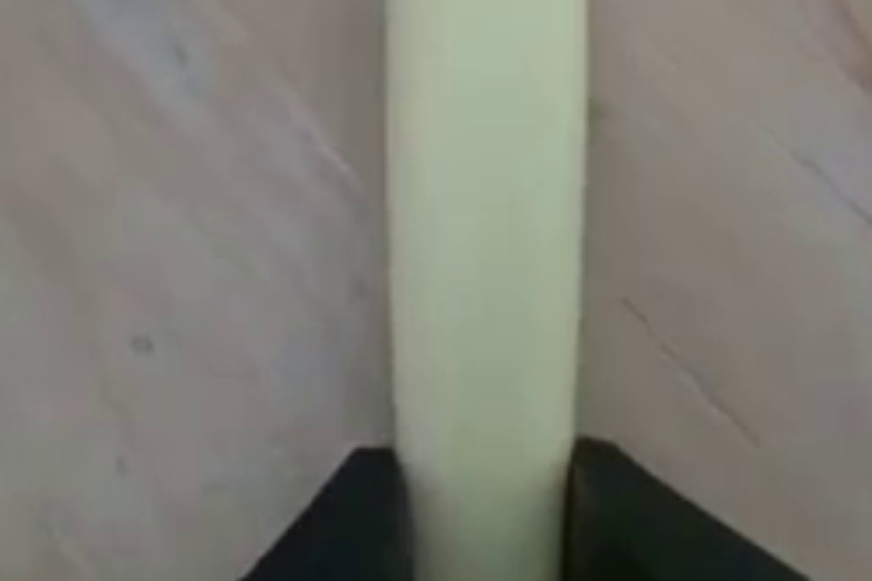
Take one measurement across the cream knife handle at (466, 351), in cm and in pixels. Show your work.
True size ≈ 1.6 cm
Edge pixels: (393, 351), (579, 351)
Size in pixels = 579 - 393 = 186 px
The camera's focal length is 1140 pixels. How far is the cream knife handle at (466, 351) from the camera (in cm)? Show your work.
Distance from the camera = focal length × true size / size in pixels = 1140 × 1.6 / 186 = 9.8 cm
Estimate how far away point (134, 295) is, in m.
0.099
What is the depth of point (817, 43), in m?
0.106
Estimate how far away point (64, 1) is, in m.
0.100
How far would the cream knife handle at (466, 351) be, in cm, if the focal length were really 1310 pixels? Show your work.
Distance from the camera = focal length × true size / size in pixels = 1310 × 1.6 / 186 = 11.3 cm
